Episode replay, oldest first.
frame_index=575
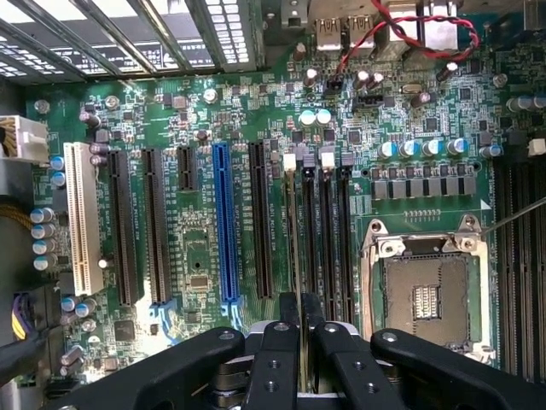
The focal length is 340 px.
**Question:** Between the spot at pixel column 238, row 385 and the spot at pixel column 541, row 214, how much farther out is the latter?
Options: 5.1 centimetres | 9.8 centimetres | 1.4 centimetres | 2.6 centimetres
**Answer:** 9.8 centimetres

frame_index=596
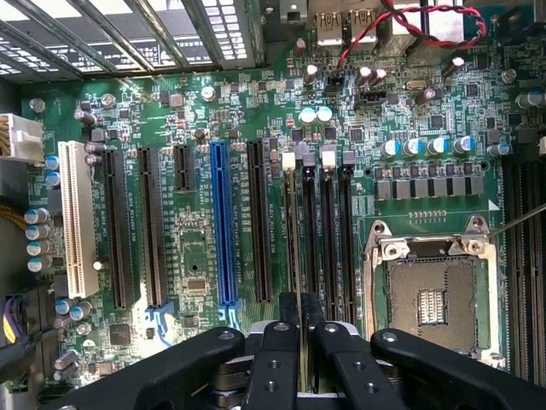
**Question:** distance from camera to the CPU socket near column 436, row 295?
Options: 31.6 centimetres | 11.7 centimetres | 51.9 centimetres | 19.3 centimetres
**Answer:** 19.3 centimetres

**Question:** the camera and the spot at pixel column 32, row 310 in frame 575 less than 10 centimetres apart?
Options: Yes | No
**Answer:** No

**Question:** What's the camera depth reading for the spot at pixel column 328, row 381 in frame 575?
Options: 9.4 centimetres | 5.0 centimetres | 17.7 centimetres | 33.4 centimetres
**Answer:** 9.4 centimetres

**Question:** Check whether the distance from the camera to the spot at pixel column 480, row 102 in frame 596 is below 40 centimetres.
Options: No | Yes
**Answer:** Yes

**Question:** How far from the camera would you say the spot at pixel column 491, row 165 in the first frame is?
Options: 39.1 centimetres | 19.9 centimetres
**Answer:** 19.9 centimetres

